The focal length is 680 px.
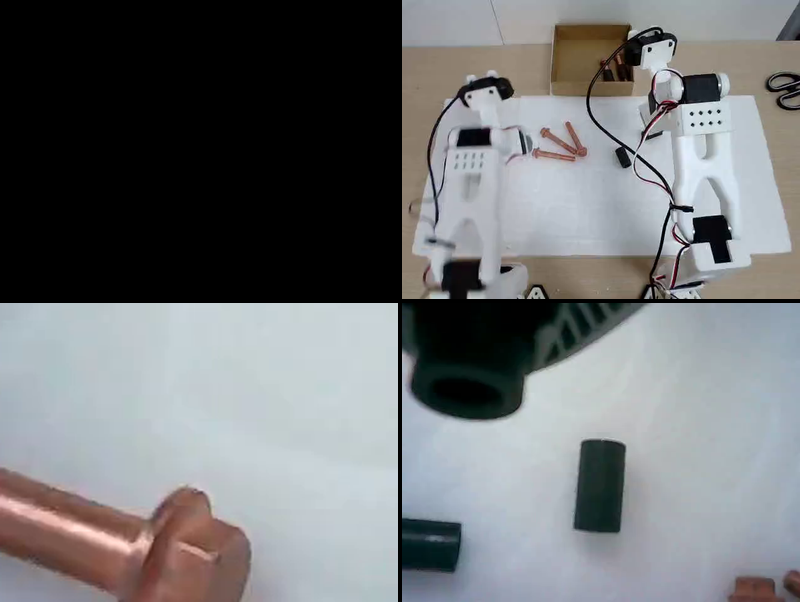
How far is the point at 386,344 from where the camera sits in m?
0.186

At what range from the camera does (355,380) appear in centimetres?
18.8

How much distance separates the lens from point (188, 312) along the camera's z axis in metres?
0.188

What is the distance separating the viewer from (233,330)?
0.618 feet

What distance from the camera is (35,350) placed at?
7.51 inches

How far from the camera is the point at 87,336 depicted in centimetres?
19.0

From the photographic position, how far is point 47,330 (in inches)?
7.48
